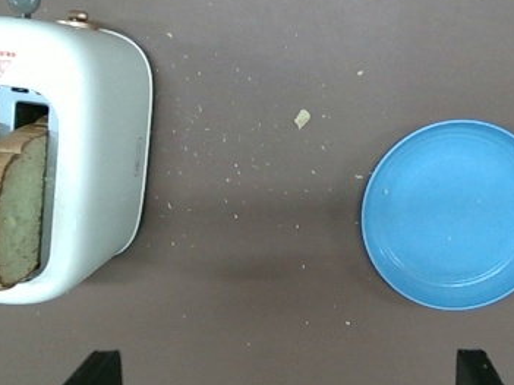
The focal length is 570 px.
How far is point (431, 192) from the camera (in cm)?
59.0
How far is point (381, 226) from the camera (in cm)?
58.9
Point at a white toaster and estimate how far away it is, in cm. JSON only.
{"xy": [76, 72], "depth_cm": 42.1}
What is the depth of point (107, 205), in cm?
48.0
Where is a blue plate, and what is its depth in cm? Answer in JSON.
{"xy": [460, 207], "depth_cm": 59.3}
